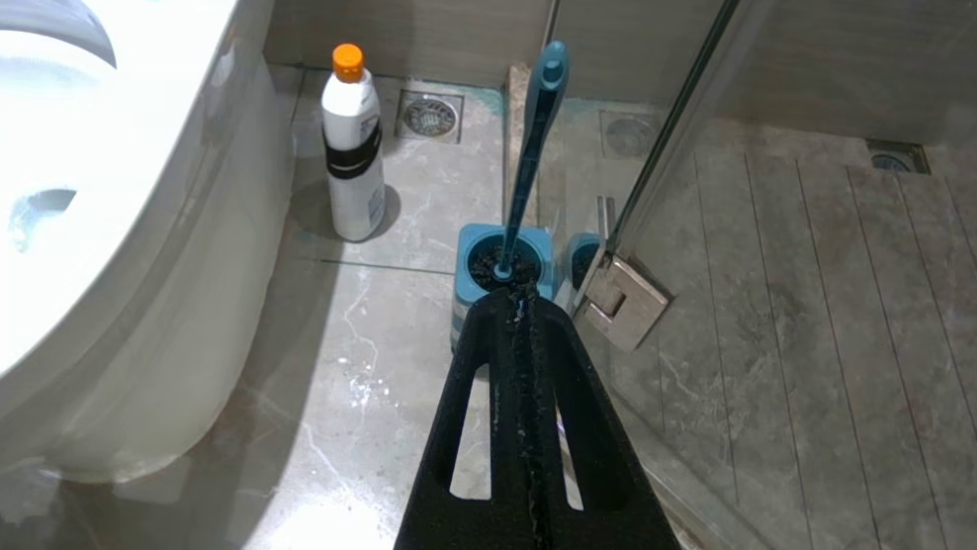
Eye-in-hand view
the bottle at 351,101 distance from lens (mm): 689
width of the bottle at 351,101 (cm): 6.6
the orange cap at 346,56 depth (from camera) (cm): 66.9
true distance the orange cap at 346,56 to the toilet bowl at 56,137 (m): 0.292
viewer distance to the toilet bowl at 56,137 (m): 0.592
